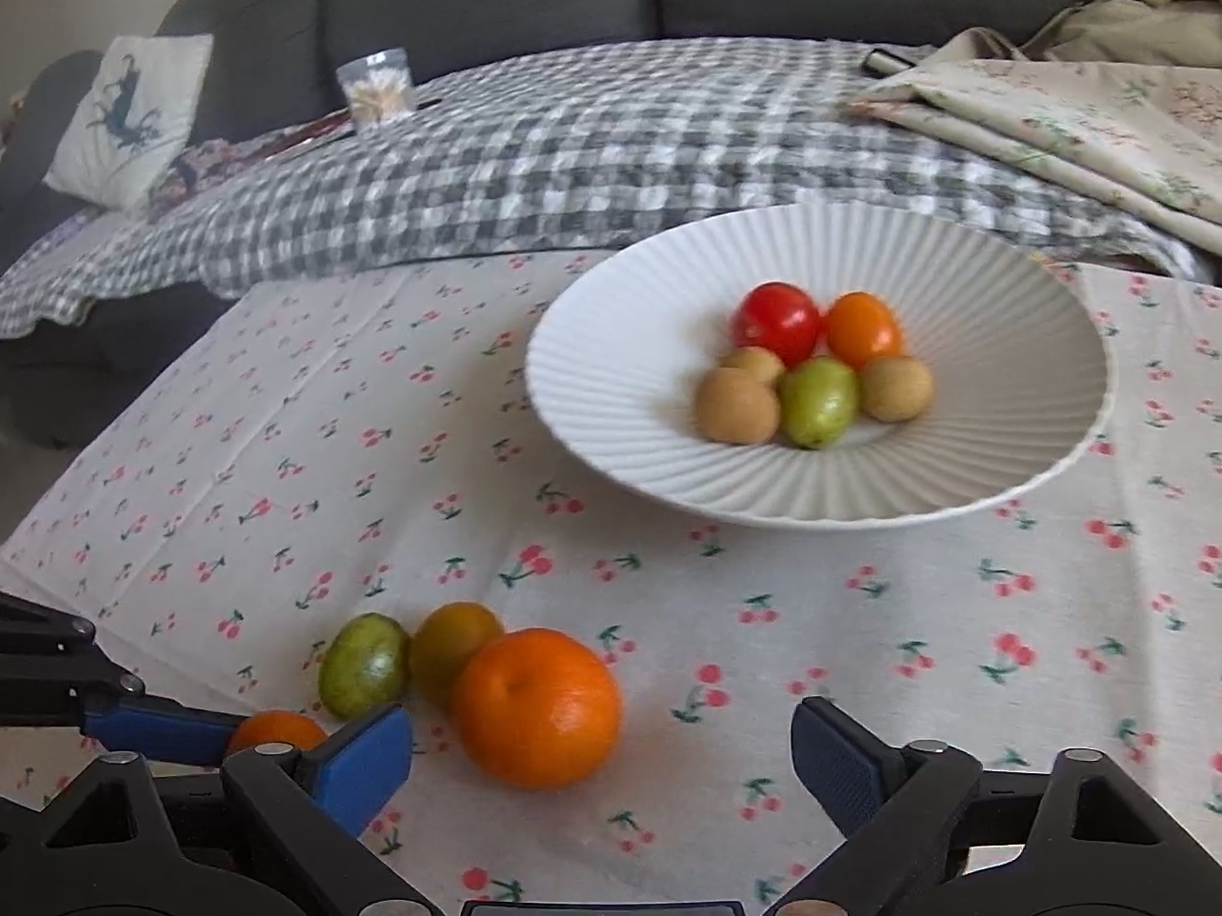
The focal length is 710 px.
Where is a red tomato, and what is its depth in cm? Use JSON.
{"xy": [775, 317], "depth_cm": 25.2}
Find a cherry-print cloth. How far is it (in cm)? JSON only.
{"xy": [347, 450], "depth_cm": 31.5}
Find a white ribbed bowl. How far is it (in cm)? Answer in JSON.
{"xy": [1013, 351], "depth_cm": 22.5}
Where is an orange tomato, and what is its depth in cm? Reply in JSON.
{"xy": [860, 326], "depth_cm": 24.6}
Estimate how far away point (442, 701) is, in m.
0.194
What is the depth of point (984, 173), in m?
0.309
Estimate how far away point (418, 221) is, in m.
0.434
